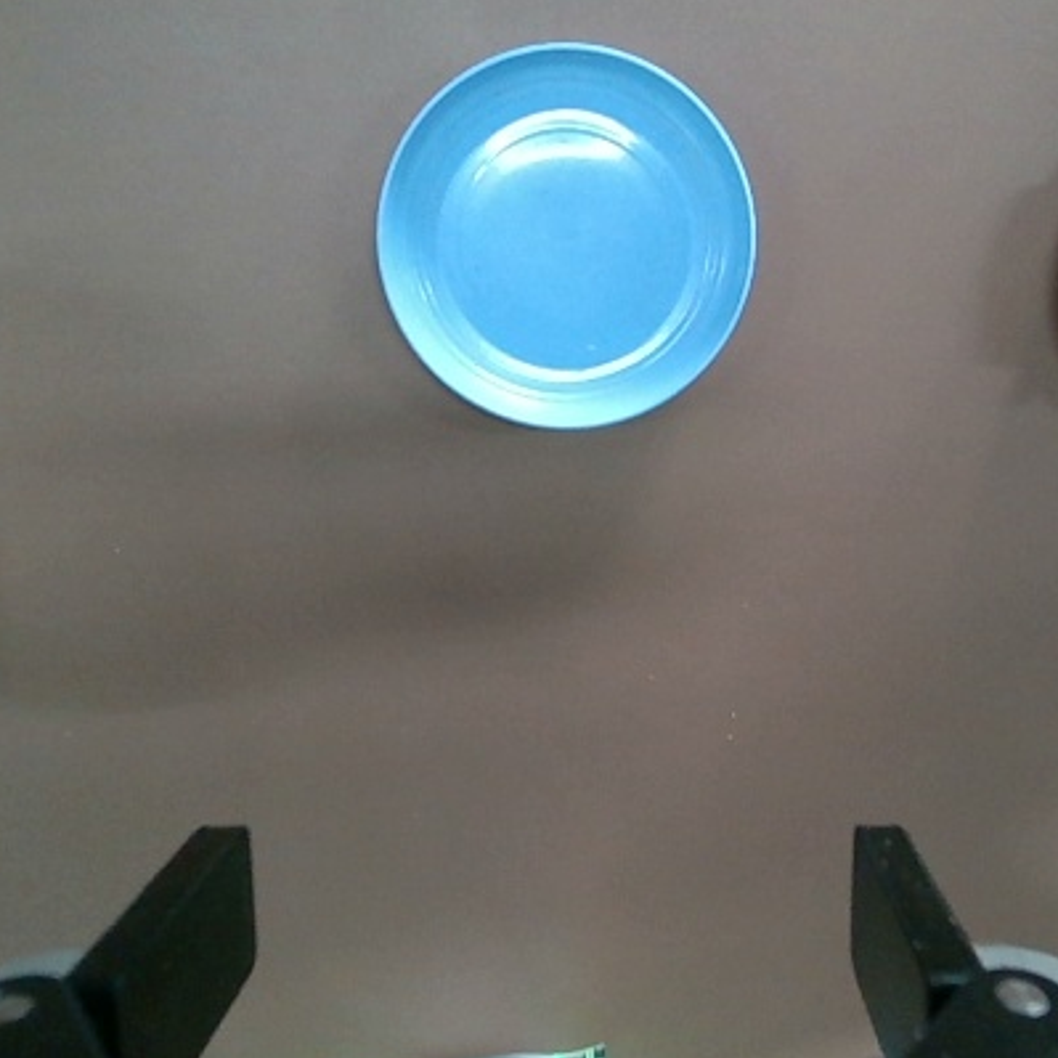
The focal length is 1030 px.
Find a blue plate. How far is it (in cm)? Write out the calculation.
Pixel: (568, 202)
Edges: (566, 43), (566, 428)
Size in the image = 428 - 43 = 385 px
Real size: about 20.0 cm
Depth = focal length * real size / size in the image = 1030 * 20.0 / 385 = 53.5 cm
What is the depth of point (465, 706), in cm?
62.5
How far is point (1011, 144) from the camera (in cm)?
59.1
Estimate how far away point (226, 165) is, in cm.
52.7
